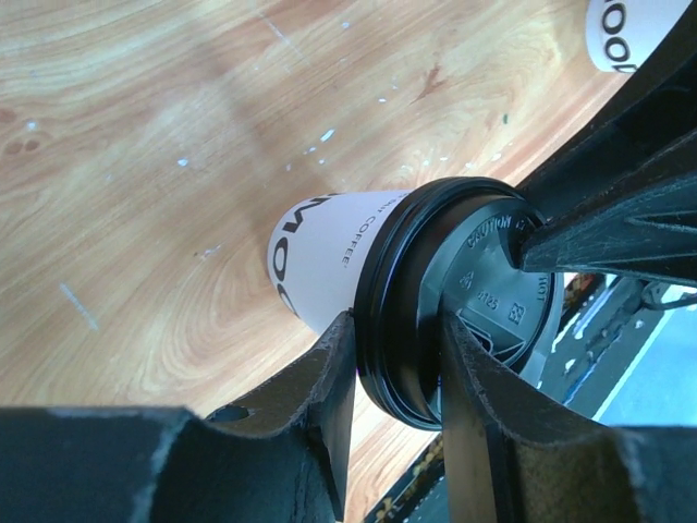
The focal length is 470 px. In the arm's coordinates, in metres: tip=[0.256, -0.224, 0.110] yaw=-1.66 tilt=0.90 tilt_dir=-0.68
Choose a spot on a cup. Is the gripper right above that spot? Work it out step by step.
Cup: at (627, 27)
Where the gripper would land: (276, 268)
Gap right in the picture ≈ 0.240 m
Gap up in the picture ≈ 0.149 m
Picture right, in the arm's axes = (cos(yaw), sin(yaw)) = (cos(-1.66), sin(-1.66)) = (-0.089, -0.996)
Picture up, in the arm's axes = (-sin(yaw), cos(yaw)) = (0.996, -0.089)
Move = gap right · picture right + gap up · picture up = 0.240 · (-0.089, -0.996) + 0.149 · (0.996, -0.089) = (0.127, -0.252) m
New position = tip + move = (0.256, -0.224) + (0.127, -0.252) = (0.383, -0.476) m
Length of the move = √(0.127² + (-0.252)²) = 0.282 m
Lined up (within 0.02 m)? 0.282 ≥ 0.02, so no
